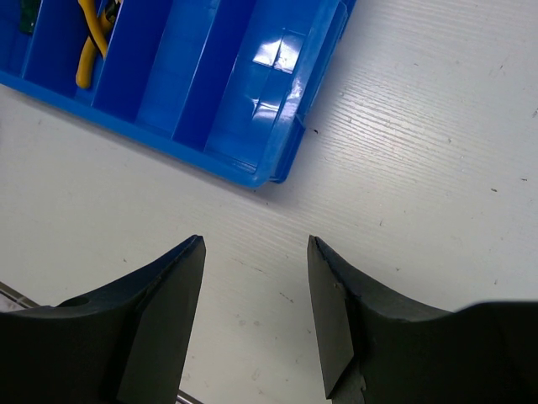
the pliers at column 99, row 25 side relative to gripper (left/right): left
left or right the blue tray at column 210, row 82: left
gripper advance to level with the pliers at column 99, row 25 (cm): 25.8
